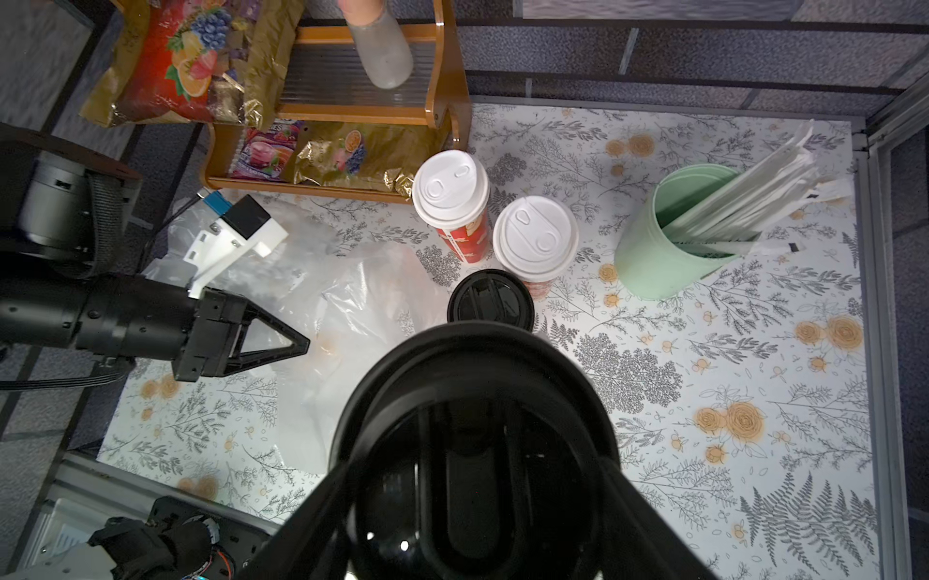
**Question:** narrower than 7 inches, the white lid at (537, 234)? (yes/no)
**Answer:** yes

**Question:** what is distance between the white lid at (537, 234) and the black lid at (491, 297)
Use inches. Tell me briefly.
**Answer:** Approximately 3 inches.

